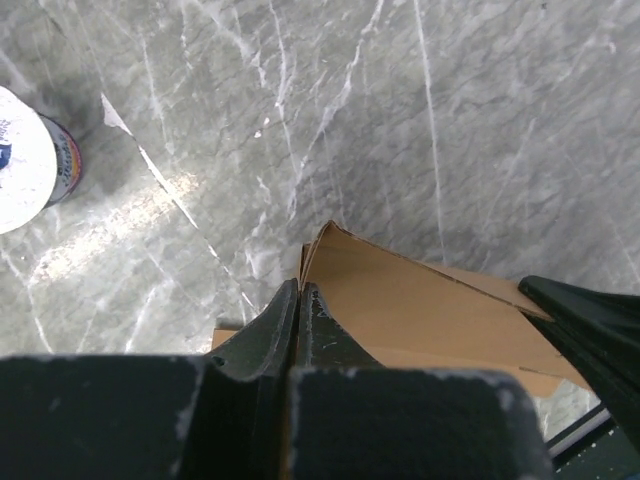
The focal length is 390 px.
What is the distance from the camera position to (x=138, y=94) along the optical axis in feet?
0.800

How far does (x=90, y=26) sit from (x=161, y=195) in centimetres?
10.7

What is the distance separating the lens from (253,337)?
0.090 metres

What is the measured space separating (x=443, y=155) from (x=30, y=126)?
0.250 meters

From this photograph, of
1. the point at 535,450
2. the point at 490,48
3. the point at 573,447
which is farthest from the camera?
the point at 573,447

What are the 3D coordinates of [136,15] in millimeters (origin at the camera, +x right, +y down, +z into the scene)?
(-111, -138, 236)

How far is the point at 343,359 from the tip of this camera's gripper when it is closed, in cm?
7.3

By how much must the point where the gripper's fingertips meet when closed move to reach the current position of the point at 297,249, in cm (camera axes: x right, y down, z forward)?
(-0.9, -1.3, 13.1)

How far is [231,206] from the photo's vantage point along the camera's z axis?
0.874 feet

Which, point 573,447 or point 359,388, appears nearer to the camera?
point 359,388

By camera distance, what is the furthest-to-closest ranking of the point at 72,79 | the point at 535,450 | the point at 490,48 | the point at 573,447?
the point at 573,447 > the point at 490,48 > the point at 72,79 > the point at 535,450

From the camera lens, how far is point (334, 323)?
10.0 cm

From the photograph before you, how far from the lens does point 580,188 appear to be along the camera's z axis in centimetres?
31.4

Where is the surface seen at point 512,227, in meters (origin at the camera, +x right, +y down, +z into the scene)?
(0.154, -0.012, 0.309)

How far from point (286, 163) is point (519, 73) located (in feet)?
0.611

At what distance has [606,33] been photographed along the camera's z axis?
0.295m

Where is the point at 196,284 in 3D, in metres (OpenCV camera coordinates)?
(-0.085, 0.029, 0.271)

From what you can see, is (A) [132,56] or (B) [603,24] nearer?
(A) [132,56]

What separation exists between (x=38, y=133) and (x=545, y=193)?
33.7 centimetres

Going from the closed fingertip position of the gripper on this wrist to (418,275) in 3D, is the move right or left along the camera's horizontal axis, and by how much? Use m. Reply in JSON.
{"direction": "right", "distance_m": 0.062}

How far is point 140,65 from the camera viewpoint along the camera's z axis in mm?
241

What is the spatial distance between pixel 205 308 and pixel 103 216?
0.296 feet

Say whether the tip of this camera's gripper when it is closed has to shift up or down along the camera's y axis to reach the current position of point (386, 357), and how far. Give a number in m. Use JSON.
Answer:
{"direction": "down", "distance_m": 0.070}

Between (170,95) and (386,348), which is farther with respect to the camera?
(386,348)

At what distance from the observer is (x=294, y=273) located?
11.13 inches

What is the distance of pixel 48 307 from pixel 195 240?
0.345 ft

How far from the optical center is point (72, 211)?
24.9 centimetres
